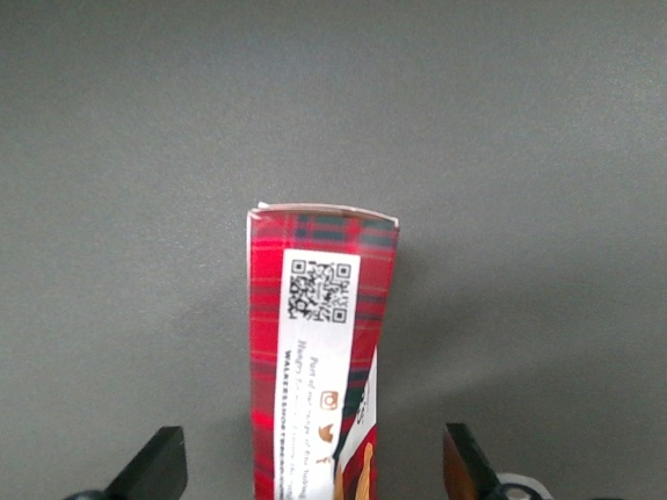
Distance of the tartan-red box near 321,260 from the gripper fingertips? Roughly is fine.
about 8 cm
